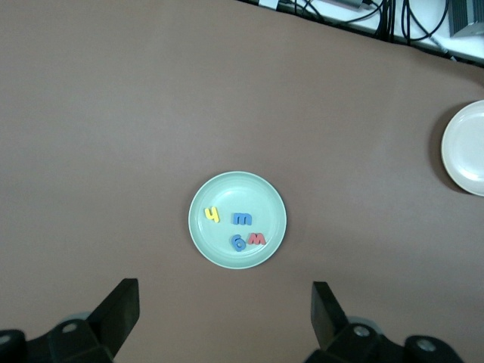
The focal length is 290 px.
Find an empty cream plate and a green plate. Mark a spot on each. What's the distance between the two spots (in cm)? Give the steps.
Empty cream plate: pixel (465, 147), depth ≈ 61.4 cm
Green plate: pixel (219, 249), depth ≈ 61.7 cm
Offset across the image ≈ 56.3 cm
Depth offset = 61.7 - 61.4 = 0.3 cm
Total distance = √(offset across the image² + depth offset²) = √(56.3² + 0.3²) = 56.3 cm
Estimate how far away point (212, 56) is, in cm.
61.9
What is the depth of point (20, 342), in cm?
9.7
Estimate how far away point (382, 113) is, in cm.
62.2
